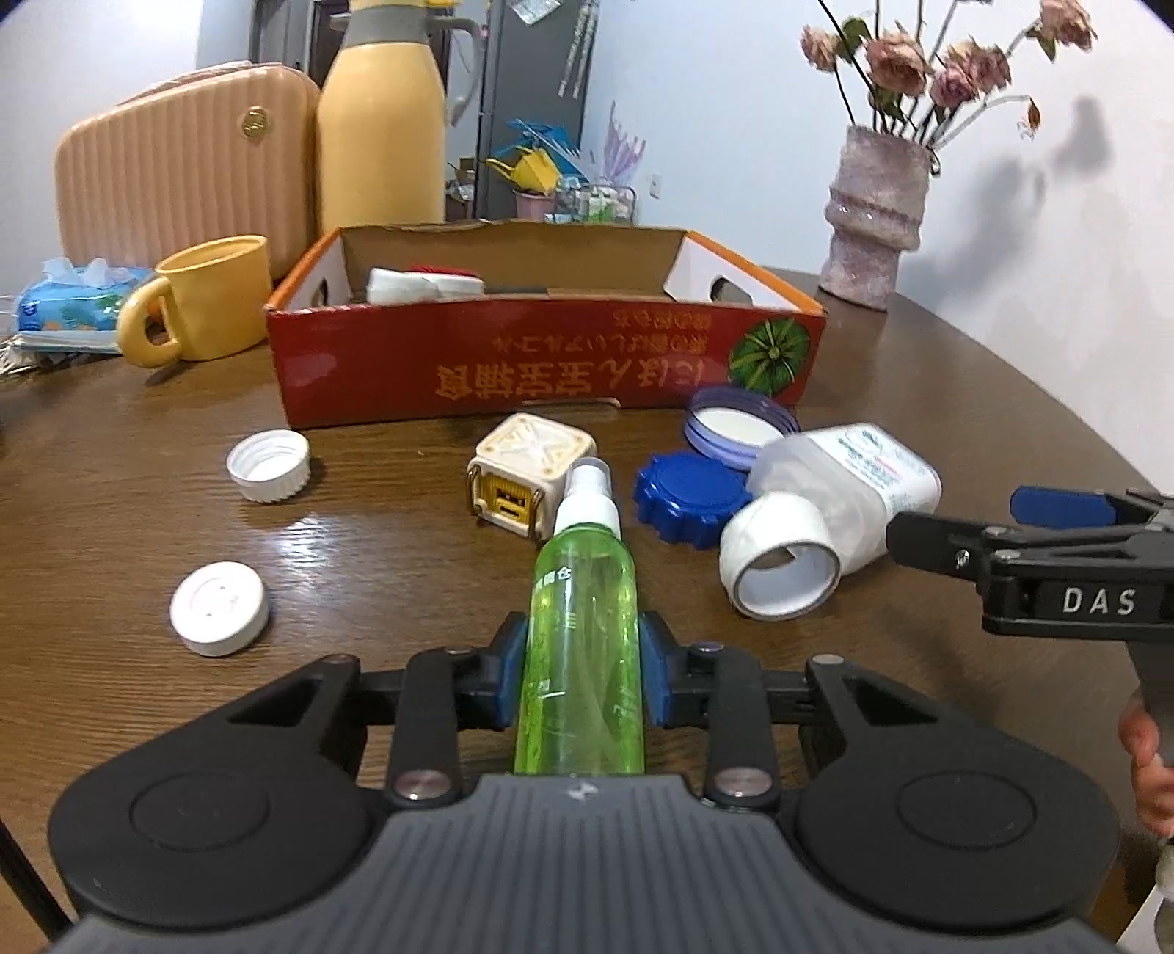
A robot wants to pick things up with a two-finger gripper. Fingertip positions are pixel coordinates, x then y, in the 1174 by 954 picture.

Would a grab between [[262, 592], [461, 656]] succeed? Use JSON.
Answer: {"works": false, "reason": "finger_hits_object"}

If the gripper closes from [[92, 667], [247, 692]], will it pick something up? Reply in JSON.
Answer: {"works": false, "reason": "misses"}

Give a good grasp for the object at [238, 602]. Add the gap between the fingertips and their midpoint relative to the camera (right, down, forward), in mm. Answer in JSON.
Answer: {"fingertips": [[159, 651], [286, 578]], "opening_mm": 62, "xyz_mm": [-138, 47, 172]}

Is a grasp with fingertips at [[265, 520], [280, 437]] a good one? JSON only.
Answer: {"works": false, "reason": "blocked"}

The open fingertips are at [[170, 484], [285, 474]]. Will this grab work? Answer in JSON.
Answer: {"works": false, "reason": "finger_hits_object"}

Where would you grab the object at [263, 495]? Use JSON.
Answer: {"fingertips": [[212, 484], [338, 466]]}

